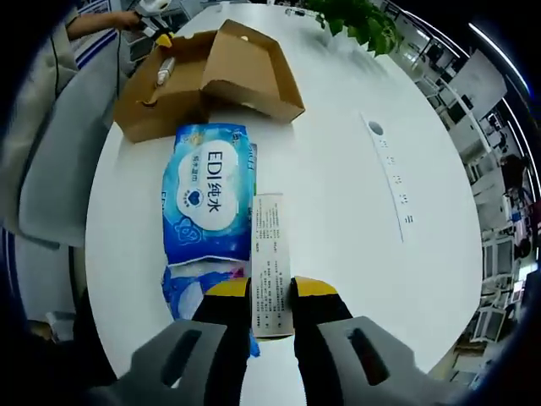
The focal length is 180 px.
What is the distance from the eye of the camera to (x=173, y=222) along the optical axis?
18.1 cm

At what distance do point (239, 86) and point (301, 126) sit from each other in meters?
0.145

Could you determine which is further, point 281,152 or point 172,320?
point 281,152

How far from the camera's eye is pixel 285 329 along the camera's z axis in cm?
9.0

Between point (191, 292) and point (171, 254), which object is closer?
point (191, 292)

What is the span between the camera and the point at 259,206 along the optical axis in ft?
0.458

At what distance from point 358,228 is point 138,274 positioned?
333 millimetres

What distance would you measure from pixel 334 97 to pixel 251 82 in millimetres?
200

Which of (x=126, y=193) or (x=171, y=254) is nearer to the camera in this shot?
(x=171, y=254)

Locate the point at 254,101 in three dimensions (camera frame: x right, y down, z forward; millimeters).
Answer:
(-24, -135, 218)

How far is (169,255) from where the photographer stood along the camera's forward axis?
17.0 cm

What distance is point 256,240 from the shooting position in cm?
12.5

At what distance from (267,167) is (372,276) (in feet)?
0.766

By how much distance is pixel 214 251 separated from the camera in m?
0.176

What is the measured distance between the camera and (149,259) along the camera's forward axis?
19.3 centimetres

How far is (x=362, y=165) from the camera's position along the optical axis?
11.29 inches

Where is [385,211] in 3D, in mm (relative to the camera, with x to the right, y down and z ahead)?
(196, 20, 263)

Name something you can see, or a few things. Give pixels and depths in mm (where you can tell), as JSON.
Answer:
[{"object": "box", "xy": [203, 76]}, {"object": "table", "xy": [355, 194], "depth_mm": 264}, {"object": "bottle", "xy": [165, 70], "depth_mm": 281}]
